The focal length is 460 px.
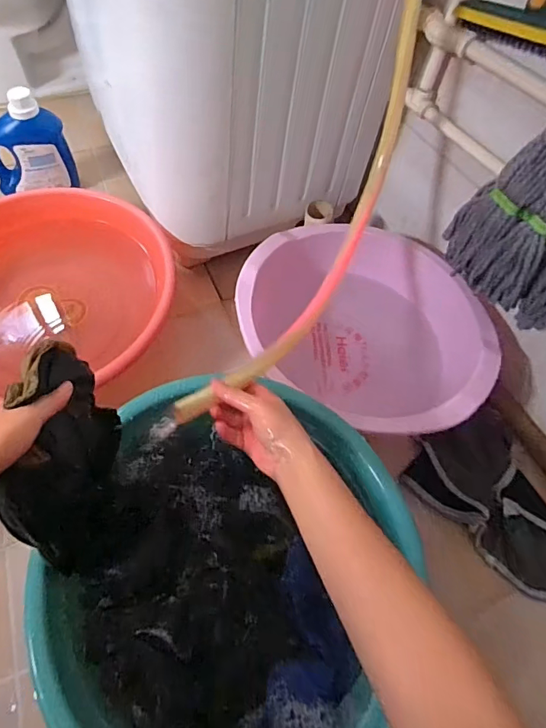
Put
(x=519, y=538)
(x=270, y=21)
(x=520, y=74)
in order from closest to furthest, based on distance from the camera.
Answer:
1. (x=270, y=21)
2. (x=520, y=74)
3. (x=519, y=538)

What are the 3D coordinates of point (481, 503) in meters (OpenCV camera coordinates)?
(0.295, 0.184, 0.792)

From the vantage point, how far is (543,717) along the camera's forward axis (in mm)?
734

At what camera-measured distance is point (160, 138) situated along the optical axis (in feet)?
2.340

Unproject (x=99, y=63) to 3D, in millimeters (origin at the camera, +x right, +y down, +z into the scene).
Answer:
(-334, -579, 735)

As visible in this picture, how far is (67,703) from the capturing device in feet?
1.630

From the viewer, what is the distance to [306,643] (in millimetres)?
574

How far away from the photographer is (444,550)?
806 millimetres

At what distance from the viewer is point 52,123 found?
34.11 inches

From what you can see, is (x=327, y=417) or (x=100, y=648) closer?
(x=100, y=648)

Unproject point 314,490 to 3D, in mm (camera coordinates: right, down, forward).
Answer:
(31, 104, 460)

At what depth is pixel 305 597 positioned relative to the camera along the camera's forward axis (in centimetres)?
59.1

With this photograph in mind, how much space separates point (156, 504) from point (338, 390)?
1.300 feet

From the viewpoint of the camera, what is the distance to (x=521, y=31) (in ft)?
1.814

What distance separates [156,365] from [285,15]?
580mm

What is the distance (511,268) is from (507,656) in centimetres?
51.6

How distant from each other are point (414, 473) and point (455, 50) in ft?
2.146

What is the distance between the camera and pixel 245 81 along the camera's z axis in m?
0.574

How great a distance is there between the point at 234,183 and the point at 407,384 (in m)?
0.460

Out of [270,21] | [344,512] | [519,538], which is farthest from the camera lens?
[519,538]

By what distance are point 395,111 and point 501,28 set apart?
0.157 m

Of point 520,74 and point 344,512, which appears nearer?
point 344,512

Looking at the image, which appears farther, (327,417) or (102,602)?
(327,417)
